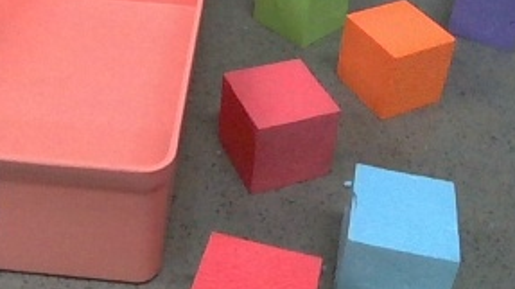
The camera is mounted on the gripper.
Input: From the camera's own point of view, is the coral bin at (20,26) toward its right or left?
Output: left
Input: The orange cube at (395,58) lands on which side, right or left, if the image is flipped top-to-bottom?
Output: right
